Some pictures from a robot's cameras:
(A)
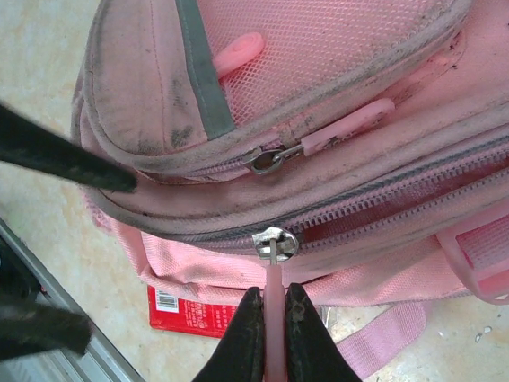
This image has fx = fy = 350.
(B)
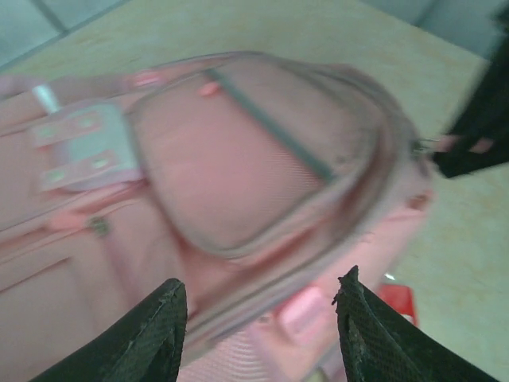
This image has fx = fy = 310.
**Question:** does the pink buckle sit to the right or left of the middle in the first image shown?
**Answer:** right

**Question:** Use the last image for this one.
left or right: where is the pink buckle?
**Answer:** left

